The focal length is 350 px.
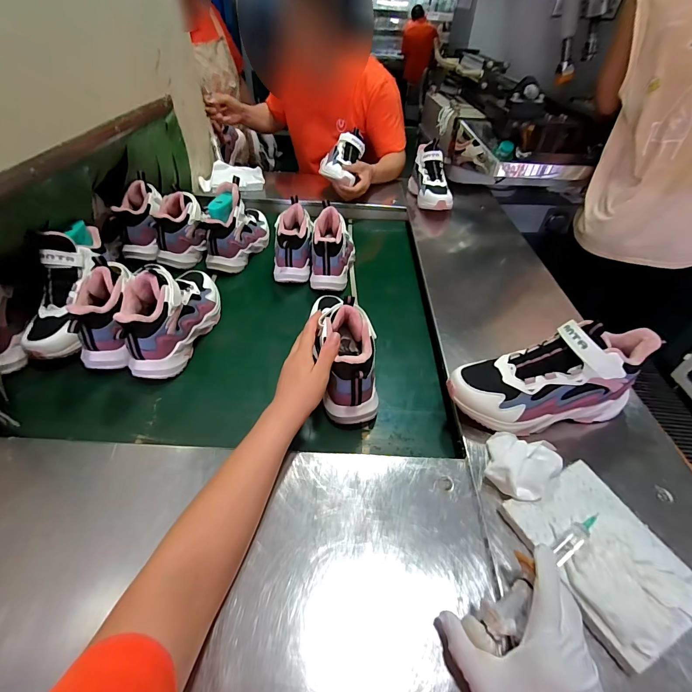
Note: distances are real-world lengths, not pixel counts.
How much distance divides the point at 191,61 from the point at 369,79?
50.1 centimetres

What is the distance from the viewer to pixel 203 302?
628 mm

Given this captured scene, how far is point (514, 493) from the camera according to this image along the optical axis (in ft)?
1.30

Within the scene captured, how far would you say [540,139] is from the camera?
996 mm

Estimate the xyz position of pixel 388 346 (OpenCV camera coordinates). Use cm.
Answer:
(7.8, 0.1, 64.3)

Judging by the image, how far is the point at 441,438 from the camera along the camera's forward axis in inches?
20.26

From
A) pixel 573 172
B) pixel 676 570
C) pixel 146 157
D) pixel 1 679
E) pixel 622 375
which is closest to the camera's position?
pixel 1 679

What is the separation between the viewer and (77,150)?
563 mm

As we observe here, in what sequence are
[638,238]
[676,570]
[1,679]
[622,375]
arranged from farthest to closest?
1. [638,238]
2. [622,375]
3. [676,570]
4. [1,679]

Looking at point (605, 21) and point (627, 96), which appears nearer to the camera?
point (627, 96)

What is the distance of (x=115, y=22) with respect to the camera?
0.67 metres

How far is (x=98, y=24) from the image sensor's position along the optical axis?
2.085 feet

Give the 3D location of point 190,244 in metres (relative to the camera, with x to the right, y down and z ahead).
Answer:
(-0.347, -0.227, 0.782)

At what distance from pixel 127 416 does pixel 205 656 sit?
0.33 m

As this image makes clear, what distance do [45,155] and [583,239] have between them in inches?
49.18

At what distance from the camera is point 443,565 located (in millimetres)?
368

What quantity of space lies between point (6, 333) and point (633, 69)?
4.341 feet

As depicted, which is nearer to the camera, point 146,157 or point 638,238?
point 146,157

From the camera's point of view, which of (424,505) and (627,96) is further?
(627,96)

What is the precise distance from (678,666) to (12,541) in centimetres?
65.6

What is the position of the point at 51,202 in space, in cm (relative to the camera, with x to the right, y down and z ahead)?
(-44.6, -21.8, 53.0)

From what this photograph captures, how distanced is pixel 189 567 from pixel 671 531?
0.53 m

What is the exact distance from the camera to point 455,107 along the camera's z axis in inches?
41.44
